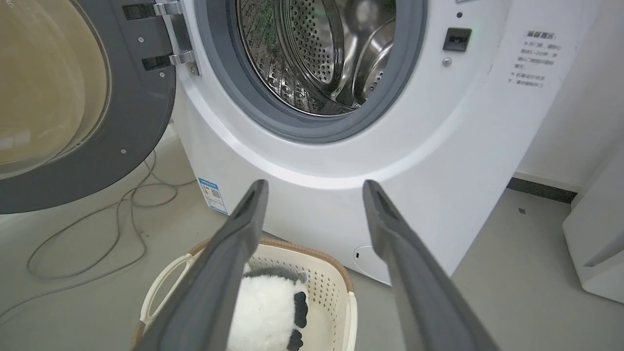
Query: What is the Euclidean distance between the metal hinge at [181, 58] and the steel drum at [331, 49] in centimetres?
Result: 41.3 cm
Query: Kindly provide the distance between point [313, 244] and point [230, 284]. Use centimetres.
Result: 48.4 cm
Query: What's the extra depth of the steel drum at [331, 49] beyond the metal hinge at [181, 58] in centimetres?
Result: 26.5 cm
